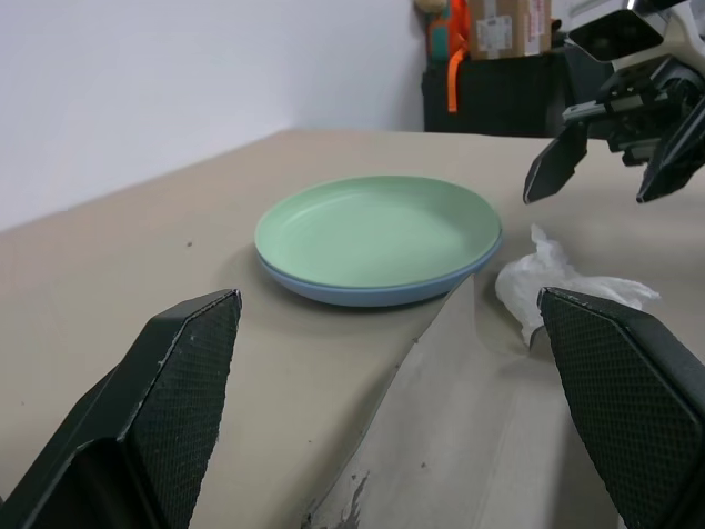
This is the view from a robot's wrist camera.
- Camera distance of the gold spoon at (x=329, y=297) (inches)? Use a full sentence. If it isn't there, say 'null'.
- null
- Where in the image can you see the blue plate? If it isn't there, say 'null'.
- (x=363, y=292)
